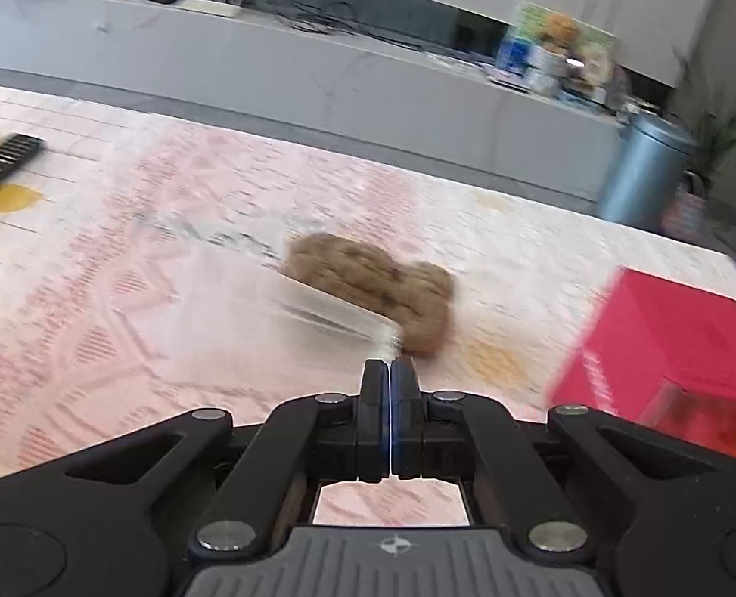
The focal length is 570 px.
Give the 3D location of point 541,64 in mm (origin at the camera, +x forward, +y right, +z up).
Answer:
(1767, 597, 800)

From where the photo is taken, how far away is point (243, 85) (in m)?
1.677

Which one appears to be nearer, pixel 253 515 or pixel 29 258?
pixel 253 515

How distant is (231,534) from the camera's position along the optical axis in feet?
0.209

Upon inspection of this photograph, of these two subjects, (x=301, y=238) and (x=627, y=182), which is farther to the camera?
(x=627, y=182)

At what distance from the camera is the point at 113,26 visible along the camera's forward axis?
1.536 meters

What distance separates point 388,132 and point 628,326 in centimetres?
157.3

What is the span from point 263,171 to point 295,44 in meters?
1.226

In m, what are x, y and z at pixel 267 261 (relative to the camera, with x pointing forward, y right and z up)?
(0.450, -0.081, 0.029)

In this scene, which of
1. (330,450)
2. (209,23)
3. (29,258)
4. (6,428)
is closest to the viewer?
(330,450)

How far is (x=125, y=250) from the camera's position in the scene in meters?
0.412

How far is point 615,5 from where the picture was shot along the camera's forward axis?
5.643 ft

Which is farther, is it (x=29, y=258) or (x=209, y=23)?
(x=209, y=23)

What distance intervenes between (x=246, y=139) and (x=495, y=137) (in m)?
1.339

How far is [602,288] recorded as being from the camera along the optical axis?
559mm

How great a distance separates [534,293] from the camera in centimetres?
51.7

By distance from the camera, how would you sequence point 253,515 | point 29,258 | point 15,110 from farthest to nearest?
point 15,110 > point 29,258 > point 253,515

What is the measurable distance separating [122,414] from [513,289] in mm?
359

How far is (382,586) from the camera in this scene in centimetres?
5.7

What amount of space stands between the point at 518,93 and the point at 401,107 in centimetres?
38.8

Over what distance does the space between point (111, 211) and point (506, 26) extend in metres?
1.768

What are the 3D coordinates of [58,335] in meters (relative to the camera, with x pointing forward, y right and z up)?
(0.325, -0.199, -0.028)

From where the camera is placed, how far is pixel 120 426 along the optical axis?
0.290 m
